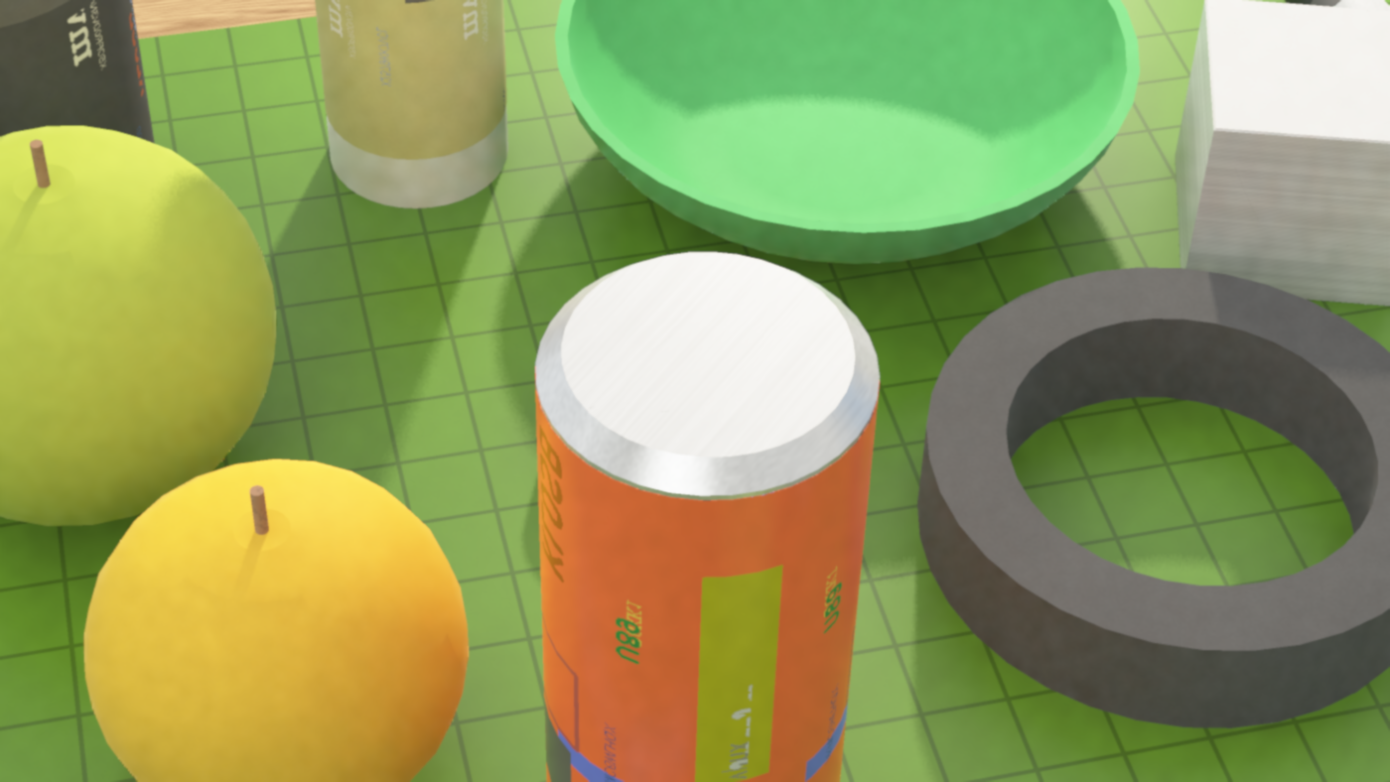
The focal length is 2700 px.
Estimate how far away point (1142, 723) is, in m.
0.533
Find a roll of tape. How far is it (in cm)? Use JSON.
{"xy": [1115, 610], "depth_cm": 52.2}
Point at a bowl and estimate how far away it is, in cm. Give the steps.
Position in the image: (851, 113)
Edge pixels: (587, 131), (1117, 131)
Apparent size = 1117 - 587 = 530 px
Physical size ≈ 12.0 cm
Distance from the camera = focal length × physical size / apparent size = 2700 × 12.0 / 530 = 61.1 cm
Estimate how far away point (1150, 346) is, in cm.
58.6
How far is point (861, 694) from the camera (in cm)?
53.6
